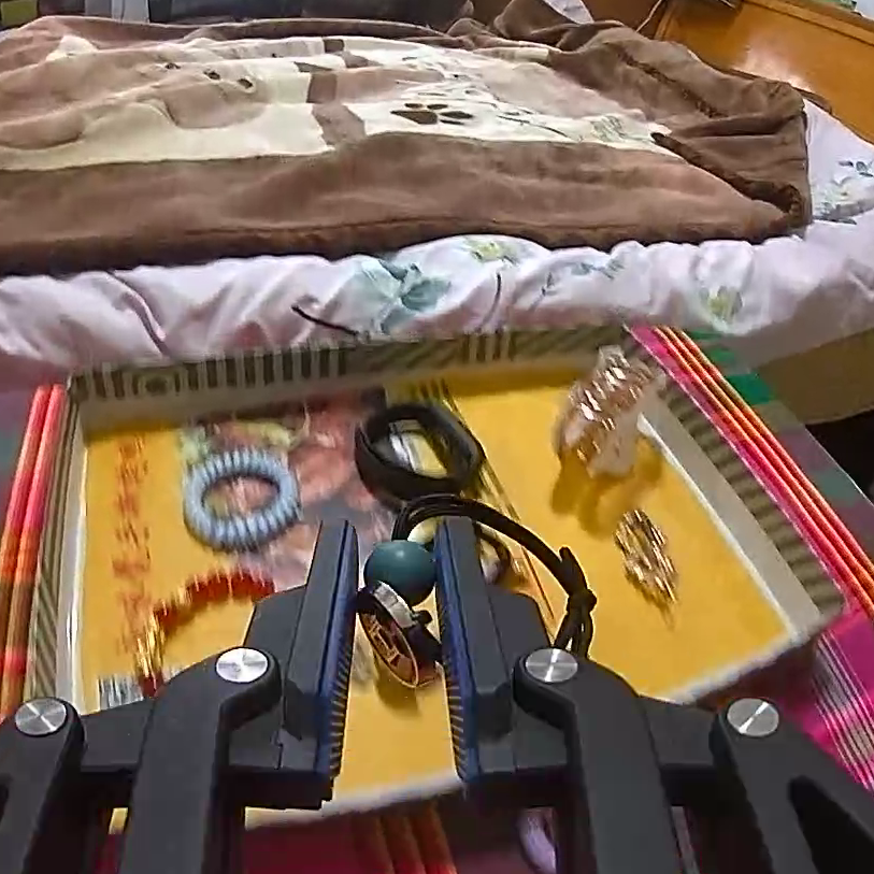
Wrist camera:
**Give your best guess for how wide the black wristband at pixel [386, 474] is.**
Roughly 2.4 inches

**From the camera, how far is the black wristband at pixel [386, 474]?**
Roughly 12.1 inches

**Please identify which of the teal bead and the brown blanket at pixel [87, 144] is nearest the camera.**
The teal bead

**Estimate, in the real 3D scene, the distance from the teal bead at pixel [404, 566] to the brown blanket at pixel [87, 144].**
Roughly 32.2 inches

